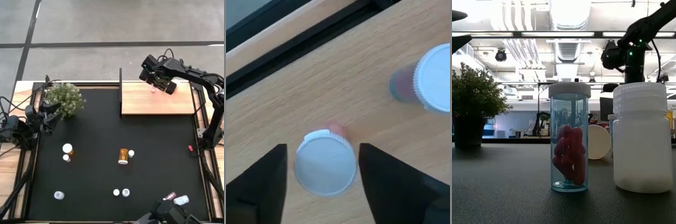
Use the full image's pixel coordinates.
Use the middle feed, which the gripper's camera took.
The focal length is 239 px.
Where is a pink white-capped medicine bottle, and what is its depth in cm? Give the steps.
Position in the image: (324, 163)
Edges: (295, 177), (353, 148)
Size in pixels = √((353 - 295)² + (177 - 148)²) = 65 px
Physical size ≈ 2.7 cm
Distance from the camera = focal length · physical size / size in pixels = 239 · 2.7 / 65 = 9.9 cm
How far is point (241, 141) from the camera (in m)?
0.169
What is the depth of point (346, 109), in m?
0.157
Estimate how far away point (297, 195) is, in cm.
16.7
